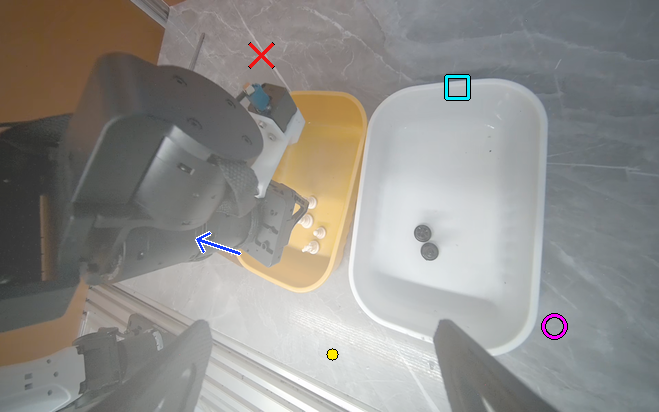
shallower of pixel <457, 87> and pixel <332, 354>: Pixel <457, 87>.
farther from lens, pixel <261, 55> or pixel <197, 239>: Pixel <261, 55>.
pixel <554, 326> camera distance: 0.230 m.
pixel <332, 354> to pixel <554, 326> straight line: 0.247 m.
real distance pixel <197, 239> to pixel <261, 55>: 0.426 m.
